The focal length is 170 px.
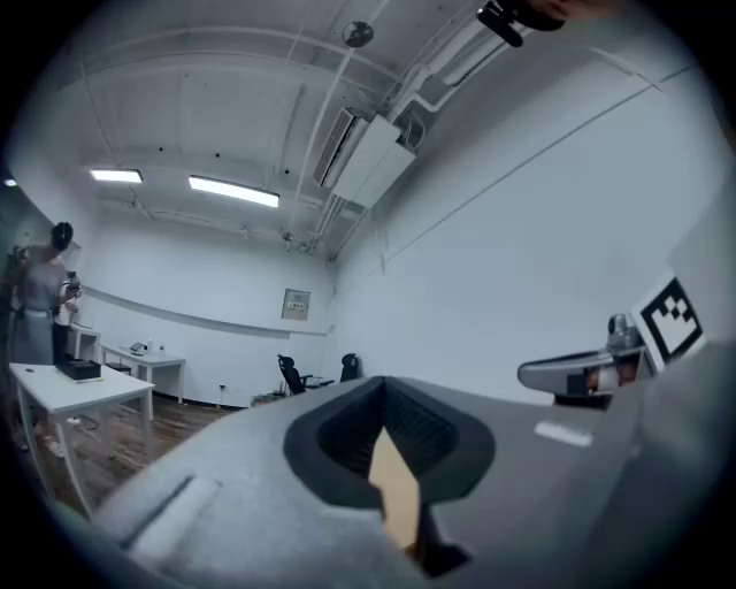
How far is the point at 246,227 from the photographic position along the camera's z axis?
2.302 metres

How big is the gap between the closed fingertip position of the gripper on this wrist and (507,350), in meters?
0.882

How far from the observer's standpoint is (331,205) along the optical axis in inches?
84.83

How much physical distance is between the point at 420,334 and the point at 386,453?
798 millimetres

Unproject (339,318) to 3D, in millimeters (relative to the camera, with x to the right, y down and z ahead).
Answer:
(-553, 408, 2745)

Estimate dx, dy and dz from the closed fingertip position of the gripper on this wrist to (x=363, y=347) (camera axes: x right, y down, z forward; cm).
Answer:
(-12.4, 57.3, 180.1)

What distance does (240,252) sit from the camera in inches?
99.95

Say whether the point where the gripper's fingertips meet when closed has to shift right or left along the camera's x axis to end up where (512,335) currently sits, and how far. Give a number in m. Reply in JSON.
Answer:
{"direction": "right", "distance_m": 0.645}

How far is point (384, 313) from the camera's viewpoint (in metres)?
1.670

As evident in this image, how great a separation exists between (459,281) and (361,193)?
1383 mm

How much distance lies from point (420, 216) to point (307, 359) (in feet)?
8.775

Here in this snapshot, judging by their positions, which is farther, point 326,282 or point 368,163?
point 326,282

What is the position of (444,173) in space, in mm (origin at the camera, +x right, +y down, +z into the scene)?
(581, -993, 1216)

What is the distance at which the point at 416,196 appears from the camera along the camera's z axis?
1.518 meters

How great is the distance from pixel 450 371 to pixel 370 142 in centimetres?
180.3

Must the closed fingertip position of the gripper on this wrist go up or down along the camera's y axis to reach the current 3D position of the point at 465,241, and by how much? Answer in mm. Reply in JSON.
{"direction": "up", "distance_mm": 382}

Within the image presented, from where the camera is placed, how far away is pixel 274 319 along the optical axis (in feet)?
8.578

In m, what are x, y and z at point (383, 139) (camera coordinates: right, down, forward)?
(0.075, -1.255, 1.150)

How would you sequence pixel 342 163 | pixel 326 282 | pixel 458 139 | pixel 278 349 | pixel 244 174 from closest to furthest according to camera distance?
pixel 458 139, pixel 342 163, pixel 244 174, pixel 278 349, pixel 326 282

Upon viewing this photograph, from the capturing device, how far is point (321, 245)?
3.027 meters

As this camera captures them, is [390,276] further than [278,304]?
No

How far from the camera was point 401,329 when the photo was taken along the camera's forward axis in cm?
141.1

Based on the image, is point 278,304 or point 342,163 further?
point 278,304

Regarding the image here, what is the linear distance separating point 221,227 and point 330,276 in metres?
2.182

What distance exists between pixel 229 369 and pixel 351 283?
2382 mm

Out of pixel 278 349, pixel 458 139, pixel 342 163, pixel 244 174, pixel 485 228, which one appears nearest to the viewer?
pixel 485 228

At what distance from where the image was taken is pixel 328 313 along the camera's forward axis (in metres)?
3.081
